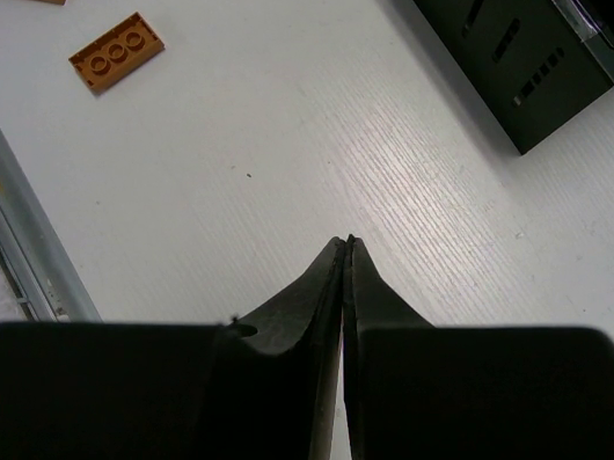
Given the gripper's current pointing direction, how far ahead of the fingertips is the brown-orange studded brick located at (106, 60)? I need it in centimetres. Answer in JSON.
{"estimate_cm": 21.5}

In order to align with the brown-orange studded brick located at (106, 60), should the arm translate left or right? Answer in JSON.
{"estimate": "left"}

